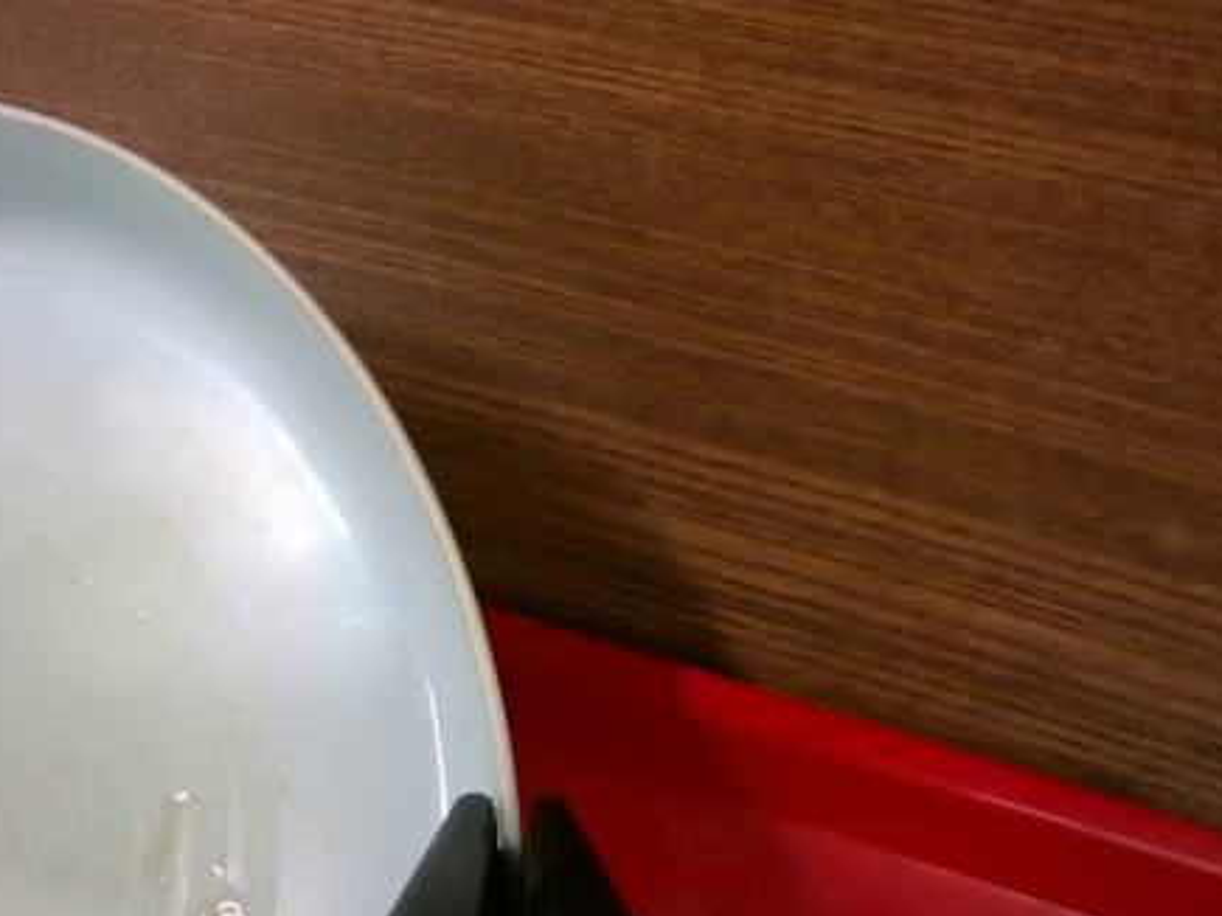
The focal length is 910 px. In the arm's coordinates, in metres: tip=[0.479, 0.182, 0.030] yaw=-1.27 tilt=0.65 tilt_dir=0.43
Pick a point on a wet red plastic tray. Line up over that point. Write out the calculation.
Wet red plastic tray: at (861, 872)
Spot straight below the gripper: (537, 800)
Offset right in the image ≈ 0.044 m
Offset up in the image ≈ -0.008 m
Image right, in the arm's axes = (cos(yaw), sin(yaw)) = (cos(-1.27), sin(-1.27)) = (0.296, -0.955)
Image up, in the arm's axes = (-sin(yaw), cos(yaw)) = (0.955, 0.296)
Move = offset right · image right + offset up · image up = 0.044 · (0.296, -0.955) + (-0.008) · (0.955, 0.296) = (0.005, -0.044) m
Goal = tip + move = (0.479, 0.182) + (0.005, -0.044) = (0.484, 0.138) m
Length of the move = √(0.005² + (-0.044)²) = 0.044 m
Lined up to begin with (within 0.02 m)? 0.044 ≥ 0.02, so no
